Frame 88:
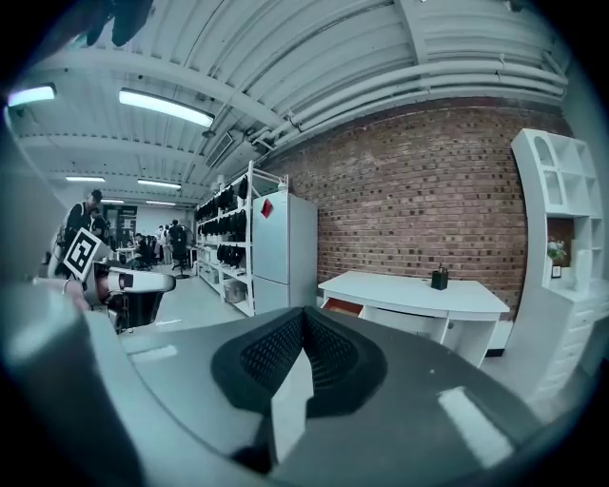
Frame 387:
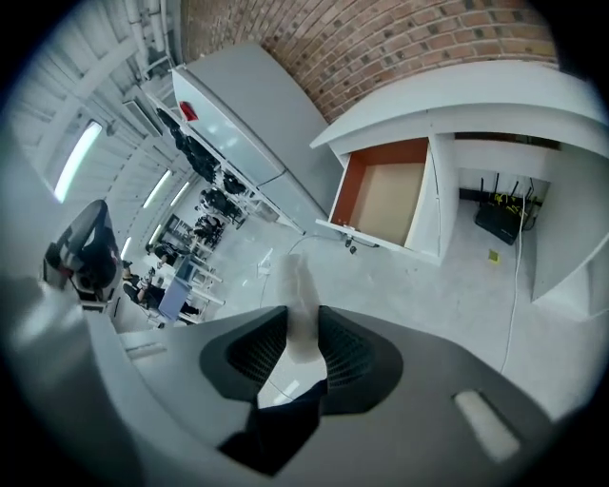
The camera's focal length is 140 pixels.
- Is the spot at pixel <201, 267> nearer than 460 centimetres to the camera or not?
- yes
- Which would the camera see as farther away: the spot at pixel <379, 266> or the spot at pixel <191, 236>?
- the spot at pixel <191, 236>
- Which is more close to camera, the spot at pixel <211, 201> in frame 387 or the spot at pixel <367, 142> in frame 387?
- the spot at pixel <367, 142> in frame 387
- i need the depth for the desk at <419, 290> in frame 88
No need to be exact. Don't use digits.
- eighty-one centimetres
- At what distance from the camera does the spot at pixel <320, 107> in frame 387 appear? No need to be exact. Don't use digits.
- eighty-one centimetres
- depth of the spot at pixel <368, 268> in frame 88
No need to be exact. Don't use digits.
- one hundred thirty-seven centimetres
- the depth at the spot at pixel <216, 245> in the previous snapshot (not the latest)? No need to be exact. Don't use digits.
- two hundred forty-eight centimetres
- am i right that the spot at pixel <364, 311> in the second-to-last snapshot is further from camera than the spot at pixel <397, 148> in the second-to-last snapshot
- no
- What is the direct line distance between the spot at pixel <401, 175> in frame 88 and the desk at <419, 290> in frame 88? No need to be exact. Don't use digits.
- one hundred three centimetres
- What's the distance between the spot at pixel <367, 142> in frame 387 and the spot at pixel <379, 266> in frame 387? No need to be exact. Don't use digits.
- sixty-nine centimetres
